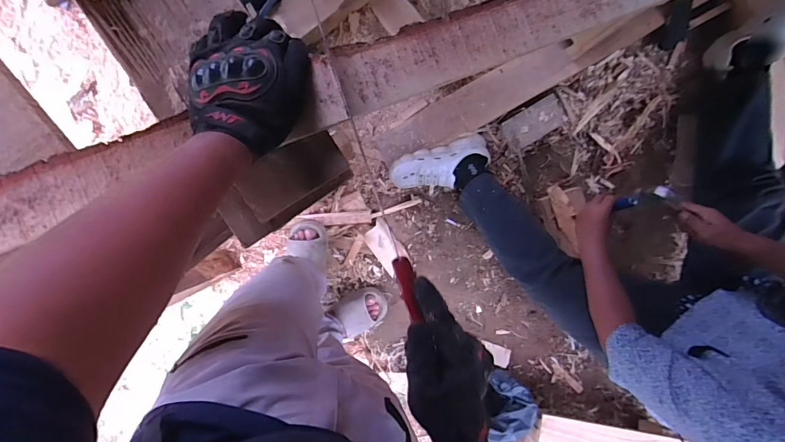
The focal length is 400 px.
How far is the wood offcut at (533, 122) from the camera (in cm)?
112.4
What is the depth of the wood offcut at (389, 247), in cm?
121.8
